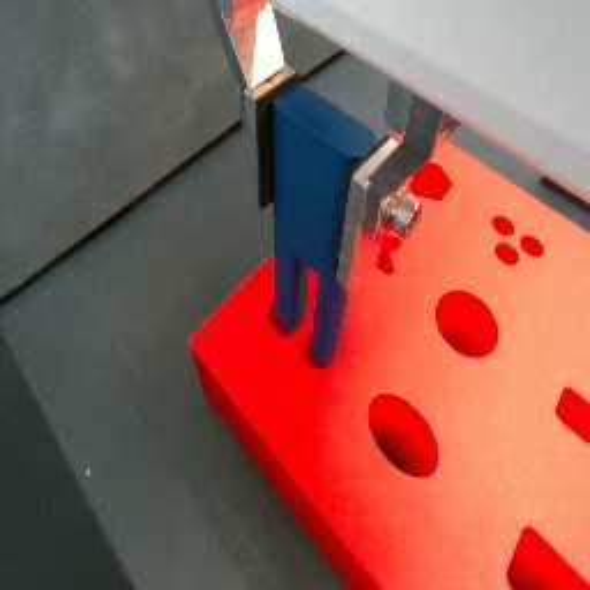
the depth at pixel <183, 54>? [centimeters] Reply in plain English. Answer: From the viewpoint of this photo, pixel <183, 54> is 32.7 cm away.
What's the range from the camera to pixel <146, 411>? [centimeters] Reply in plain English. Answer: The depth of pixel <146, 411> is 23.0 cm.
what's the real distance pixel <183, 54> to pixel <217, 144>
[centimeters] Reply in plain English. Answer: The estimated distance from pixel <217, 144> to pixel <183, 54> is 6.6 cm.
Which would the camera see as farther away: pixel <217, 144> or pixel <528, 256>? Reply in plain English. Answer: In this photo, of pixel <217, 144> and pixel <528, 256>, the more distant one is pixel <217, 144>.
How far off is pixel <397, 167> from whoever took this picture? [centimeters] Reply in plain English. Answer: The camera depth at pixel <397, 167> is 10.6 cm.
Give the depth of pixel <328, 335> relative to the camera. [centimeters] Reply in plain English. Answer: From the viewpoint of this photo, pixel <328, 335> is 16.9 cm away.
